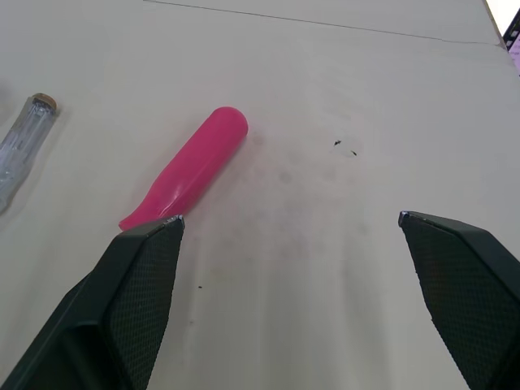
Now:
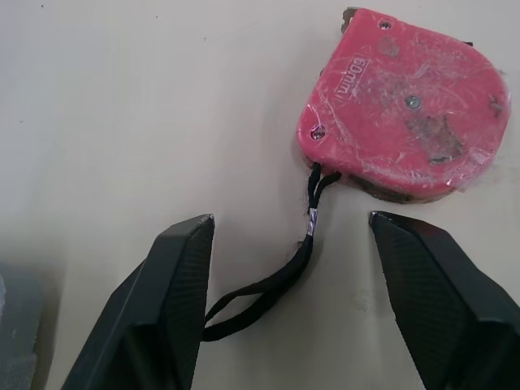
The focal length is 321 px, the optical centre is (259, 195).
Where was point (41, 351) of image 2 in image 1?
out of view
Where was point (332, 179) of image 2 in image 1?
out of view
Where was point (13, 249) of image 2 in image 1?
out of view
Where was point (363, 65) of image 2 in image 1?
out of view
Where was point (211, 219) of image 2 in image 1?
on the gripper
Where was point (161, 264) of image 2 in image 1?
on the gripper
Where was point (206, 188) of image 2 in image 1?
out of view
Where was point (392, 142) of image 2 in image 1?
out of view
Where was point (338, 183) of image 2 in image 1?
out of view
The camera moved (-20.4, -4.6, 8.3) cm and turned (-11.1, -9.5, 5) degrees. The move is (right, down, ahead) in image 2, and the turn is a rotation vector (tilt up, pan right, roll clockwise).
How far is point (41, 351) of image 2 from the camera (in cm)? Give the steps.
Match in image 1: out of view, so can't triangulate
Depth: about 9.7 cm
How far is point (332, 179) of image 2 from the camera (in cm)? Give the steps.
Match in image 1: out of view, so can't triangulate
Depth: about 10.3 cm
